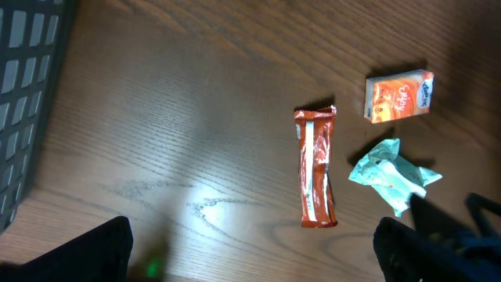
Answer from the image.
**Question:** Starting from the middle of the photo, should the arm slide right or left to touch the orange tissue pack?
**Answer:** right

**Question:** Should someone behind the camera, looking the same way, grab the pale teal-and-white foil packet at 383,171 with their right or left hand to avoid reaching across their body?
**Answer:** right

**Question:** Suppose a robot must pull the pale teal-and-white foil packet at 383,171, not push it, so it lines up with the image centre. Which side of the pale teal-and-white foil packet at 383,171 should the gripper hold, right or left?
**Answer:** left

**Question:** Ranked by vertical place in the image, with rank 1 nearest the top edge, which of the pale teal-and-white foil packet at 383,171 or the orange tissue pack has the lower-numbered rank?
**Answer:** the orange tissue pack

